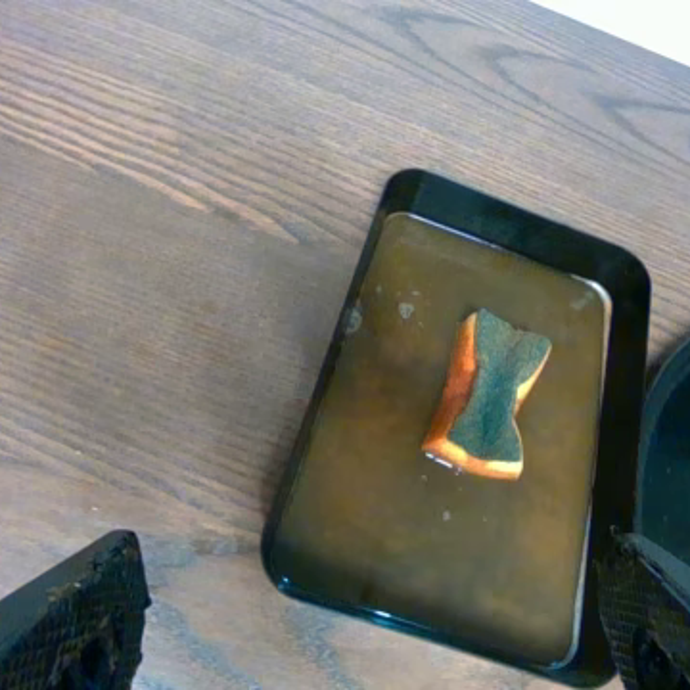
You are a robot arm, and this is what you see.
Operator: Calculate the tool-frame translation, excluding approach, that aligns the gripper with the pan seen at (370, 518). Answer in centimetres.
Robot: 0.2 cm to the left and 16.1 cm down
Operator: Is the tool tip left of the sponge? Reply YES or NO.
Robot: YES
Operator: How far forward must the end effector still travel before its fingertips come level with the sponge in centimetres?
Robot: 23.7 cm
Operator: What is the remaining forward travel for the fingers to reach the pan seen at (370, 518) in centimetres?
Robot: 19.3 cm
